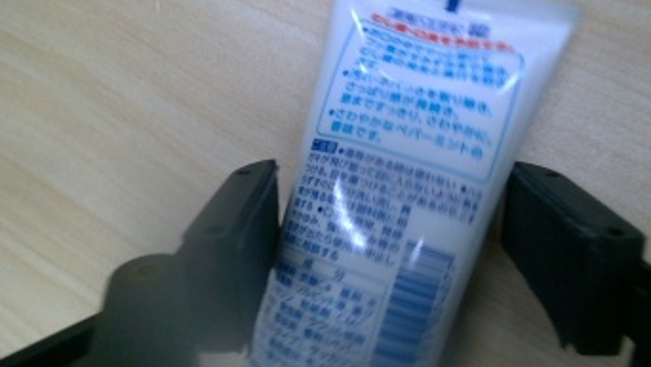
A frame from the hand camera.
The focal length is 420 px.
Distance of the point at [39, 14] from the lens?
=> 0.147 m from the camera.
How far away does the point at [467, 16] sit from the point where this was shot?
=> It's roughly 0.081 m from the lens.
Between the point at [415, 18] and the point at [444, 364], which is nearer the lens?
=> the point at [415, 18]
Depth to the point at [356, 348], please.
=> The point at [356, 348] sits about 0.079 m away.
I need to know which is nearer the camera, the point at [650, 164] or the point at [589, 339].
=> It's the point at [589, 339].
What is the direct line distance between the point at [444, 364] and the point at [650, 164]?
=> Somewhere around 0.074 m.
